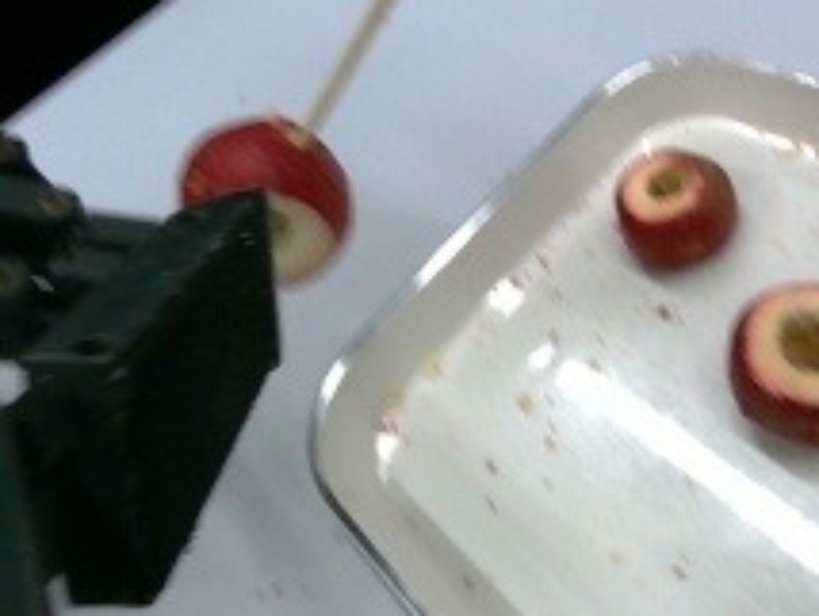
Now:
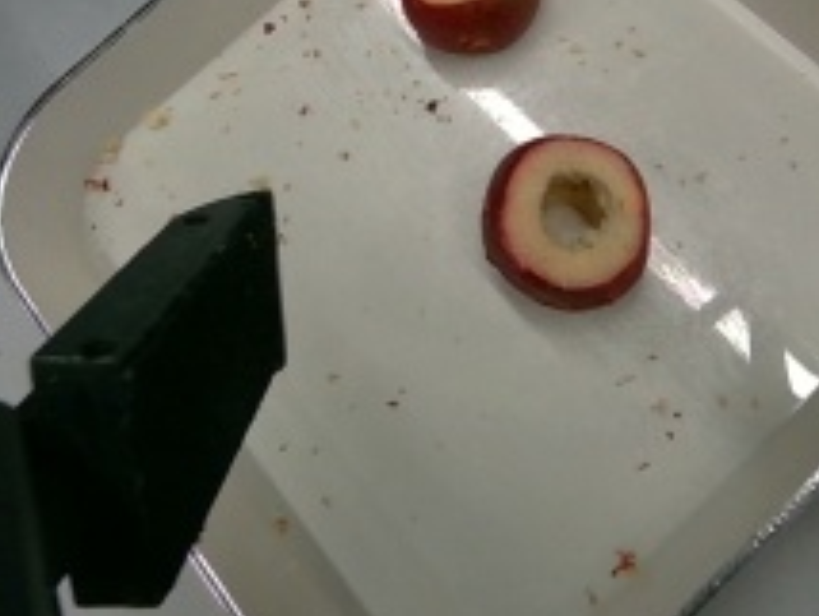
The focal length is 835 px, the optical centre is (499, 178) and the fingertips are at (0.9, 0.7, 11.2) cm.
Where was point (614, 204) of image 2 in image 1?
out of view
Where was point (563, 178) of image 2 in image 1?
[794, 323]
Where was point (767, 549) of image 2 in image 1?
out of view
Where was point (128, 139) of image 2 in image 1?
[410, 389]
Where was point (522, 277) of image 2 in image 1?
[779, 408]
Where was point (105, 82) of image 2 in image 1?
[391, 339]
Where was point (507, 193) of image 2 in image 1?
[745, 335]
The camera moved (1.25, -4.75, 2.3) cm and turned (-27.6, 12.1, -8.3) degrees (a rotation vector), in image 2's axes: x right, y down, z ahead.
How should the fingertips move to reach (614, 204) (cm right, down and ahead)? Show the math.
Match in image 1: out of view, so can't triangulate
Depth by eye ≈ 14.0 cm
Right of the camera = (x − centre x) × depth ÷ focal length = (614 − 499) × 14.0 ÷ 835 = 1.9 cm
Down from the camera = (y − centre y) × depth ÷ focal length = (204 − 178) × 14.0 ÷ 835 = 0.4 cm
From the fingertips = (right, down, depth) − fingertips = (1.9, 0.4, 14.0) − (0.9, 0.7, 11.2) = (1.0, -0.3, 2.8) cm
If I closed now, would that point be between the fingertips? no
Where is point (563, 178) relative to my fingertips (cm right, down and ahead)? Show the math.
Match in image 1: (794, 323)
Lens distortion: small
Corrected for the turn = (794, 323) rotated by (27.6, -12.1, 8.3) degrees = (615, -58)
Shift in y = -58 − 178 = -236 px
Pixels from centre = -58 − 178 = -236 px
Depth = (focal length × move down − pixels from centre × move ahead) ÷ shift = (835 × (-4.75) − (-236) × 2.3) ÷ (-236) = (-3966.25 − (-542.8)) ÷ (-236) = -3423.45 ÷ (-236) = 14.5 cm
Right of the camera = (x − centre x) × depth ÷ focal length = (563 − 499) × 14.5 ÷ 835 = 1.1 cm
Down from the camera = (y − centre y) × depth ÷ focal length = (178 − 178) × 14.5 ÷ 835 = 0.0 cm
From the fingertips = (right, down, depth) − fingertips = (1.1, 0.0, 14.5) − (0.9, 0.7, 11.2) = (0.2, -0.7, 3.3) cm
If I closed now, would that point be between the fingertips? no
